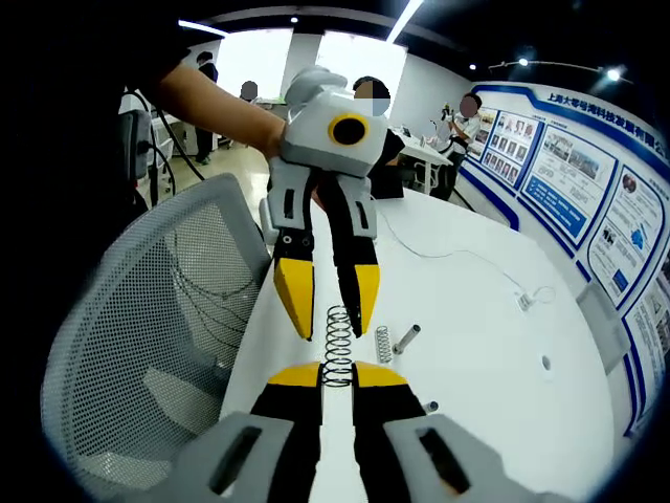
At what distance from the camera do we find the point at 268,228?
0.139 meters

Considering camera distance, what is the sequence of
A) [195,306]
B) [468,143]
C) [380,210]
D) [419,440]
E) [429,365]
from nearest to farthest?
[419,440], [195,306], [429,365], [380,210], [468,143]

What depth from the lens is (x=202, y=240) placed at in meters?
0.245

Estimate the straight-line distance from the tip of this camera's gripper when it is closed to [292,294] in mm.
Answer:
52

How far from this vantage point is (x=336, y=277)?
1.198ft

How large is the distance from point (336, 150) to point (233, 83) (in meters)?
5.252

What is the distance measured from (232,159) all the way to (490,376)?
140.38 inches

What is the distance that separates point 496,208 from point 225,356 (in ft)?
11.294

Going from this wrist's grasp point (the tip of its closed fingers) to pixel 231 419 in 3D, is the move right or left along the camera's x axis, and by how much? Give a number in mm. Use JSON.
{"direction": "left", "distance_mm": 37}

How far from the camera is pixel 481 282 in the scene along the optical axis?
44.4cm

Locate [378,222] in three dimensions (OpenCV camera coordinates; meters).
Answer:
(0.098, -0.092, 0.535)

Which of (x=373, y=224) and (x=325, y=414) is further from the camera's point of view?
(x=325, y=414)

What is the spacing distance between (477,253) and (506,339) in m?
0.292

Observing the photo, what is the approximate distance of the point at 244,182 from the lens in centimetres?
227.9

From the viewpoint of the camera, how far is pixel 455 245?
0.544 metres

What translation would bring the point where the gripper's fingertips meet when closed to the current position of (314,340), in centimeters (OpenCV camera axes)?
(-3.5, 4.2, 14.6)

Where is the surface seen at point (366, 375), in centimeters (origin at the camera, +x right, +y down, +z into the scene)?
(1.3, 5.4, 9.3)

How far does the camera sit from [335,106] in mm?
118

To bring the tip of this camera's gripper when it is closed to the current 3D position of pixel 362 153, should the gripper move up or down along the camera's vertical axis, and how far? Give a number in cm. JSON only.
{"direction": "up", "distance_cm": 14.4}

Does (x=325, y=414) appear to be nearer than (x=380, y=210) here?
Yes

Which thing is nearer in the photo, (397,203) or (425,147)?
(397,203)

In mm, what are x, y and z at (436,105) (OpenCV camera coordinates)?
(1997, -3177, 3404)

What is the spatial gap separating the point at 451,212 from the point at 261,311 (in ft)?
2.402

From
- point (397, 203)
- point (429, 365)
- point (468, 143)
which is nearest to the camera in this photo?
point (429, 365)

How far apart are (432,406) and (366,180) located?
228 mm

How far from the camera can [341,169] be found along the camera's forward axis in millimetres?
170

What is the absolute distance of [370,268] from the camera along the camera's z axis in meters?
0.150
